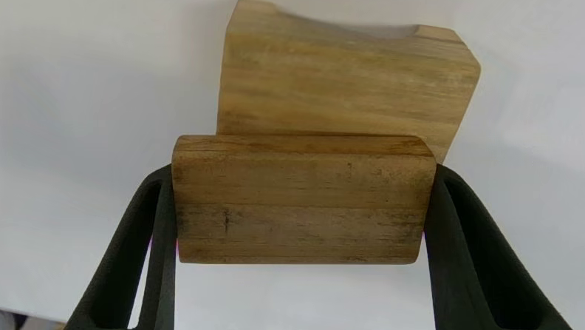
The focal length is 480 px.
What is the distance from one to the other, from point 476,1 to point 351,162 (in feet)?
0.222

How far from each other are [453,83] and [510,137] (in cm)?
5.5

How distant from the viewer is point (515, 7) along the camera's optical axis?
0.154m

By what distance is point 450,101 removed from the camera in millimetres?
133

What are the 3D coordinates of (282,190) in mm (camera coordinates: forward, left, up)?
(129, 3, -7)

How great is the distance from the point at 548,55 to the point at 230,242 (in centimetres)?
11.7

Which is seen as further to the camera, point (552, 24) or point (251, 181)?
point (552, 24)

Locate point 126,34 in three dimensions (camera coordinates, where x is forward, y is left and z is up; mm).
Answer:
(150, 53, 41)

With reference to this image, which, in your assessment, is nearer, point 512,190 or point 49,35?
point 49,35

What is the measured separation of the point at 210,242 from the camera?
0.135 metres

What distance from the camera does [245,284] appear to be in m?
0.195

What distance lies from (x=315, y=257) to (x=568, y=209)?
0.360 ft

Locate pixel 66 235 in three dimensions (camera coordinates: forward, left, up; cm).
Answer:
(18.2, 9.1, -2.8)

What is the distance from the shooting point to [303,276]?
0.194 metres

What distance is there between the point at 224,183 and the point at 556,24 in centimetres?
11.4

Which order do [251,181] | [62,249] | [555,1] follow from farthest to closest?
1. [62,249]
2. [555,1]
3. [251,181]

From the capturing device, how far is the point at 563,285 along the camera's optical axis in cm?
20.5

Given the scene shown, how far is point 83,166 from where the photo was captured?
17.0 cm

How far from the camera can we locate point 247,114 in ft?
0.431

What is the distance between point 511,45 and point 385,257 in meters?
0.079

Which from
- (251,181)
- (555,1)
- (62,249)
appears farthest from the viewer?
(62,249)

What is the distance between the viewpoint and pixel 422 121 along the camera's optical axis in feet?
0.445
